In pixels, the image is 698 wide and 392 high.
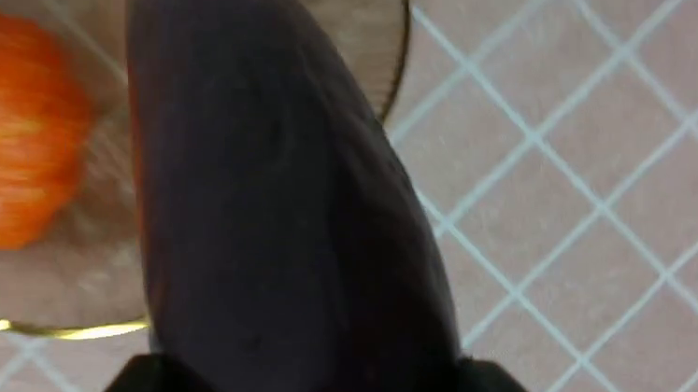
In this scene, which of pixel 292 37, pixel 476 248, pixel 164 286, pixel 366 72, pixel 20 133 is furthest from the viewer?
pixel 476 248

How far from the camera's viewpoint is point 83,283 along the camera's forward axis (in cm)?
27.5

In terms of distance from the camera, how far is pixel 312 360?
0.10m

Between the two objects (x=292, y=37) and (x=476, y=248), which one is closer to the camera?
(x=292, y=37)

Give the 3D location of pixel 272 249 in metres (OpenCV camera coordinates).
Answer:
(-0.010, 0.007, 0.110)

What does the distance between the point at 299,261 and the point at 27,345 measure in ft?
0.71

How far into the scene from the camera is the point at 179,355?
111mm

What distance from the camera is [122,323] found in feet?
0.88

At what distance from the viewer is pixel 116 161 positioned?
28.3cm

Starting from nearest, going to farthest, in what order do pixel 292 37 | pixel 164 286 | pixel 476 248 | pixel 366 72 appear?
pixel 164 286 → pixel 292 37 → pixel 366 72 → pixel 476 248

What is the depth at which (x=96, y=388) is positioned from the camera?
298 mm

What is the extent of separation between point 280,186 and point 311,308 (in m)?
0.02

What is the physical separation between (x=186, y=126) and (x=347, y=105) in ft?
0.08

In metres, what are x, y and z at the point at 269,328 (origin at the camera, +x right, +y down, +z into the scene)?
(-0.010, 0.017, 0.105)

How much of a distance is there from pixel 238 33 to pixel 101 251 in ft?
0.54

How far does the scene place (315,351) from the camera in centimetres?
10.3

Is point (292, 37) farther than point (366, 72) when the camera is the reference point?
No

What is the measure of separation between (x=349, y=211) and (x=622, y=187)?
242 mm

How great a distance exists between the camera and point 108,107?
0.28m

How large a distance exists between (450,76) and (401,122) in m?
0.03

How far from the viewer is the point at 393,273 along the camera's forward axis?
114 mm

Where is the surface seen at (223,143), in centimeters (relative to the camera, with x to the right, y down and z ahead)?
(-1.8, -0.8, 12.1)

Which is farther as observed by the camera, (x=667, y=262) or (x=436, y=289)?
(x=667, y=262)
